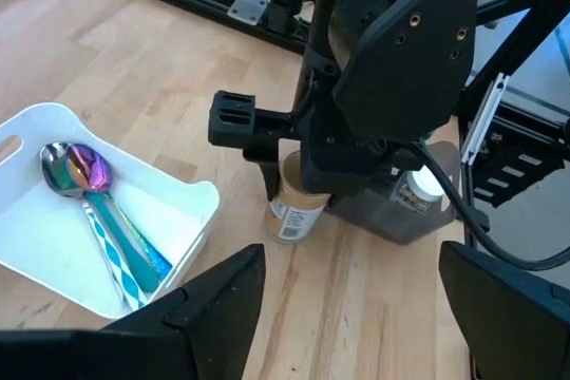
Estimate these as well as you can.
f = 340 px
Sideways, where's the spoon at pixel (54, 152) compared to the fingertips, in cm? Probably 27.0cm left.
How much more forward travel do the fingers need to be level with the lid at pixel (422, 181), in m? Roughly 0.249m.
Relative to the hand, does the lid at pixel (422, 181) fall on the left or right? Right, no doubt.
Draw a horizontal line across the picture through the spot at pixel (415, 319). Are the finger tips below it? No.
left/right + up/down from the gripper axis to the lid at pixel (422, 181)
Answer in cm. You'd move 10.0cm right and 5.6cm down.
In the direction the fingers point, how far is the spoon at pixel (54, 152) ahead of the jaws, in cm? Around 22.8cm to go.
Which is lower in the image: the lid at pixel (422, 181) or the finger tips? The finger tips are lower in the image.
